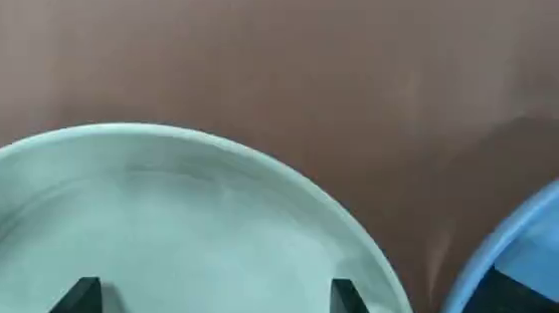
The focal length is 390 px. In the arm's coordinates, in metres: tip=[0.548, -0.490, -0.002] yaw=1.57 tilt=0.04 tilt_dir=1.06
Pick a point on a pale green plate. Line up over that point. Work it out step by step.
Pale green plate: pixel (215, 248)
Spot straight below the gripper: (218, 284)
Error right in the picture ~ 0.000 m
Error up in the picture ~ 0.020 m
Picture right, in the arm's axes = (cos(yaw), sin(yaw)) = (cos(1.57), sin(1.57)) = (0.001, 1.000)
Picture up, in the arm's axes = (-sin(yaw), cos(yaw)) = (-1.000, 0.001)
Move = error right * picture right + error up * picture up = 0.000 * (0.001, 1.000) + 0.020 * (-1.000, 0.001) = (-0.020, 0.000) m
New position = tip + move = (0.548, -0.490) + (-0.020, 0.000) = (0.528, -0.490) m
Distance to move = sqrt((-0.020)**2 + 0.000**2) = 0.02000 m
Lined up already (within 0.02 m)? 0.02000 >= 0.02, so no
